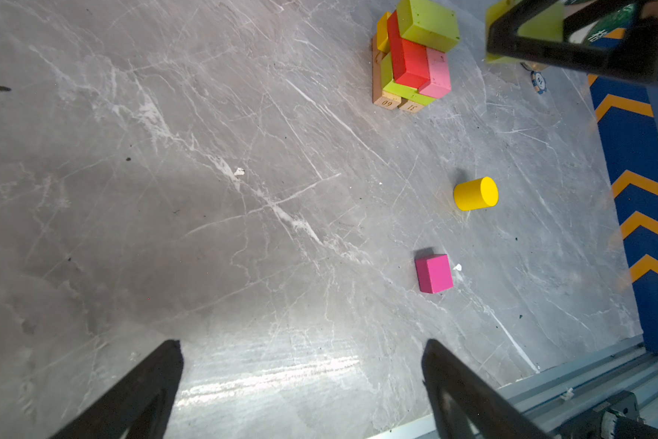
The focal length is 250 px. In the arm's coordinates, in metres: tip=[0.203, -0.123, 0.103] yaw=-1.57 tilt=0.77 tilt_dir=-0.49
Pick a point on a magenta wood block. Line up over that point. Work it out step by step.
Magenta wood block: pixel (436, 87)
Where the gripper would land: (245, 313)
Error right in the image: about 0.163 m
Error up in the image: about 0.184 m
Image right, in the arm's axes = (cos(yaw), sin(yaw)) = (cos(-1.57), sin(-1.57)) = (0.001, -1.000)
Image up, in the arm's axes = (-sin(yaw), cos(yaw)) = (1.000, 0.001)
Move = error right * image right + error up * image up = 0.163 * (0.001, -1.000) + 0.184 * (1.000, 0.001) = (0.184, -0.163) m
Goal = tip + move = (0.203, -0.123) + (0.184, -0.163) = (0.387, -0.286) m
Length of the move = sqrt(0.184^2 + (-0.163)^2) = 0.246 m
Lined up already (within 0.02 m)? 0.246 >= 0.02, so no
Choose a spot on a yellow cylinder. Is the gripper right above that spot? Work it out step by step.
Yellow cylinder: pixel (476, 194)
Where the gripper would land: (245, 313)
Error right in the image: about 0.234 m
Error up in the image: about 0.098 m
Image right, in the arm's axes = (cos(yaw), sin(yaw)) = (cos(-1.57), sin(-1.57)) = (0.001, -1.000)
Image up, in the arm's axes = (-sin(yaw), cos(yaw)) = (1.000, 0.001)
Move = error right * image right + error up * image up = 0.234 * (0.001, -1.000) + 0.098 * (1.000, 0.001) = (0.098, -0.234) m
Goal = tip + move = (0.203, -0.123) + (0.098, -0.234) = (0.301, -0.357) m
Length of the move = sqrt(0.098^2 + (-0.234)^2) = 0.254 m
Lined up (within 0.02 m)? 0.254 >= 0.02, so no
